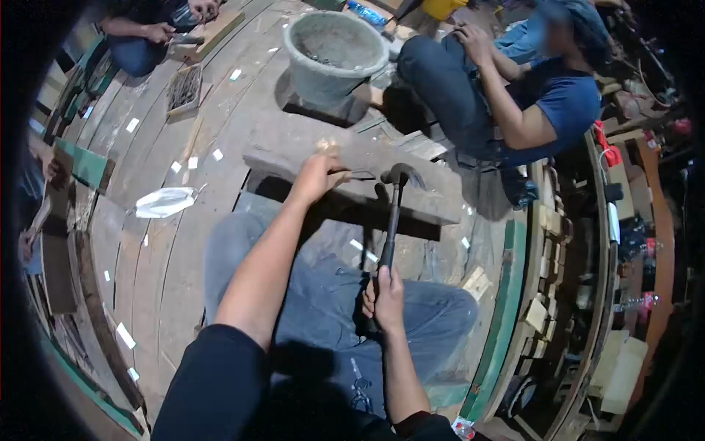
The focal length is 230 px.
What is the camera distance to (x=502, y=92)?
45.6 cm

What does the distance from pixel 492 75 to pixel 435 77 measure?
0.176 m

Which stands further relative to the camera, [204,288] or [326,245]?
[326,245]

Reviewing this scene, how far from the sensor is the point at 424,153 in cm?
65.7

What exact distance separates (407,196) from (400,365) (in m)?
0.387

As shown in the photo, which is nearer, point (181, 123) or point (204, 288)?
point (204, 288)

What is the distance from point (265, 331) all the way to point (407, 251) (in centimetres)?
52.2

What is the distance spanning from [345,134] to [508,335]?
3.294 feet

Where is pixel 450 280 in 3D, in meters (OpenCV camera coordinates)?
(0.315, 0.223, 0.720)

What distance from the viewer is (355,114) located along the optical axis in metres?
0.672

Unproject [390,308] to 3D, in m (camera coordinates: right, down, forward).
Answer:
(0.053, 0.159, 0.364)

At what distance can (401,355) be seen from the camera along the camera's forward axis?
13.59 inches

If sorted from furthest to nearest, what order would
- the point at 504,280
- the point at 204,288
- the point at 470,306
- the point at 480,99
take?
1. the point at 504,280
2. the point at 480,99
3. the point at 470,306
4. the point at 204,288

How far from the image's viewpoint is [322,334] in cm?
38.4

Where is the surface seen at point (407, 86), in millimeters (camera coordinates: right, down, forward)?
(173, -476, 713)

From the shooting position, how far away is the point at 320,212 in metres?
0.574

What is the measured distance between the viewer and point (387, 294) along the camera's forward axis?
37.2 centimetres

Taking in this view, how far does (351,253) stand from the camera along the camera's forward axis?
1.984ft

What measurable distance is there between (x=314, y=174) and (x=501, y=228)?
0.872 m

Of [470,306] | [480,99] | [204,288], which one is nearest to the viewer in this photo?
[204,288]

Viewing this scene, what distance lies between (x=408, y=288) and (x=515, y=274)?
2.092 feet

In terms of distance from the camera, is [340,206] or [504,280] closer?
[340,206]

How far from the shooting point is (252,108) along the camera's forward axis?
0.559 meters
